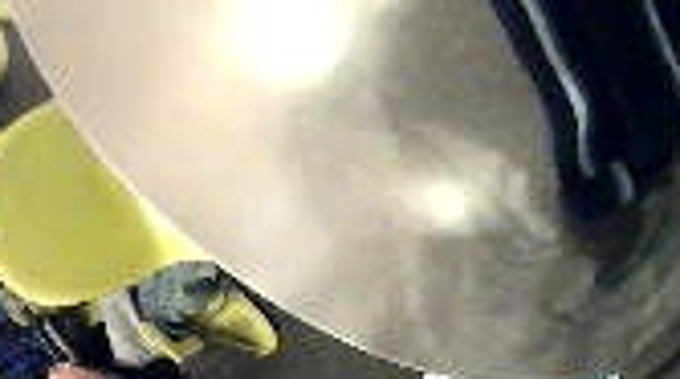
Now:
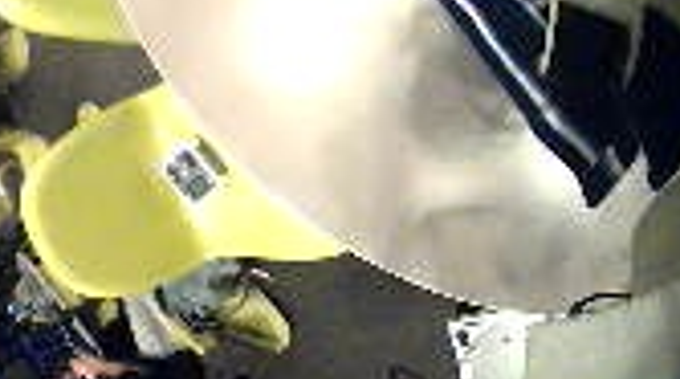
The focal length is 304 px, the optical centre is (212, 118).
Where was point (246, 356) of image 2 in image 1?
[227, 362]
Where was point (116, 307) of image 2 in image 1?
[104, 310]
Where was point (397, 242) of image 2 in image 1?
[316, 282]
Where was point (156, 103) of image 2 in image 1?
hidden
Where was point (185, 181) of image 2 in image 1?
hidden
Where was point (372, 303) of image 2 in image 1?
hidden
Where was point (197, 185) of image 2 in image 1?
hidden
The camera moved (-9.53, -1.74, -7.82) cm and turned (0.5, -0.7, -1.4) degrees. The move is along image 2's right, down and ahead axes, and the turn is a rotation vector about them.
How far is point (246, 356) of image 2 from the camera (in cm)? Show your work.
Same point in image 1: (227, 362)
Lens distortion: too large to triangulate
Depth ≈ 137.5 cm
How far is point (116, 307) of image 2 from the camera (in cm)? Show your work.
Same point in image 1: (104, 310)
Lens distortion: too large to triangulate
Depth ≈ 229.7 cm
